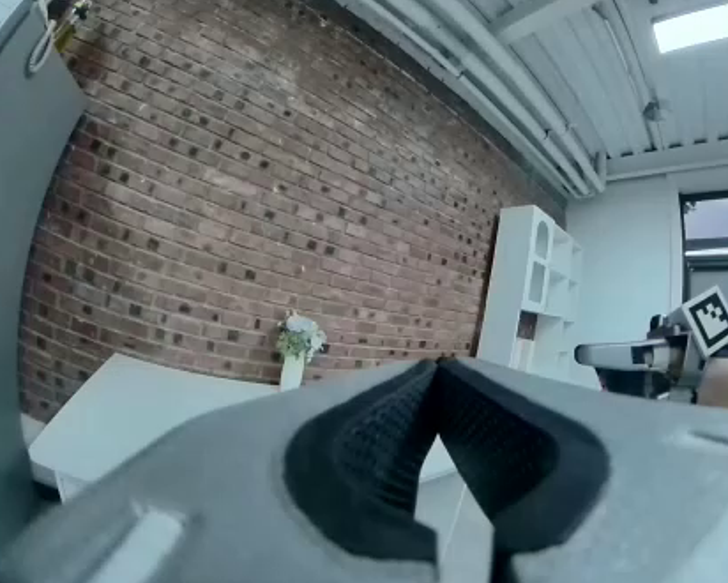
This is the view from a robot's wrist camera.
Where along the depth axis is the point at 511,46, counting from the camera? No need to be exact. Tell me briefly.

The point at 511,46 is at a depth of 42 in.

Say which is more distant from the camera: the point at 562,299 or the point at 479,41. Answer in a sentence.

Of the point at 562,299 and the point at 479,41, the one with the larger depth is the point at 562,299.

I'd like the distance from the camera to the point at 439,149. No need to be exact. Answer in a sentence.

The camera's distance to the point at 439,149 comes out to 52 in.

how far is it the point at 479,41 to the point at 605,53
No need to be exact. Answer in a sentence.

The point at 479,41 and the point at 605,53 sit about 38 in from each other.

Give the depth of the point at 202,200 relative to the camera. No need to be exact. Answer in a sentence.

Measured from the camera, the point at 202,200 is 36 in away.

